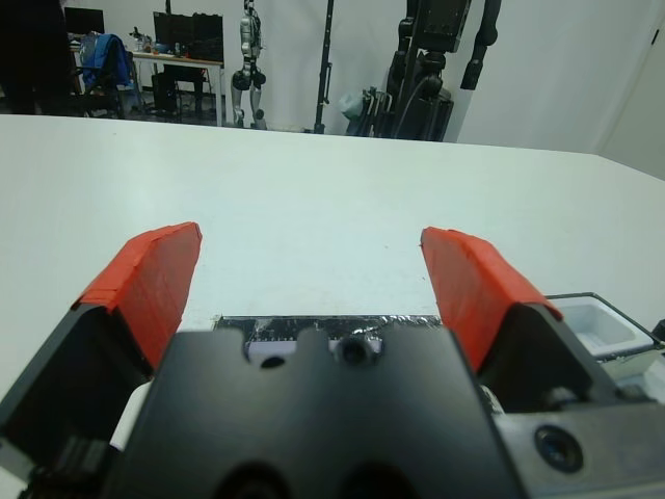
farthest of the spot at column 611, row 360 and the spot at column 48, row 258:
spot at column 48, row 258
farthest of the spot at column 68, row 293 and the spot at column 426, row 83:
spot at column 426, row 83
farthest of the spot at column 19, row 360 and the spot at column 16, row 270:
spot at column 16, row 270
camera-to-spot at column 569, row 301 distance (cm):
18
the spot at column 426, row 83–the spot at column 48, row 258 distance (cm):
165
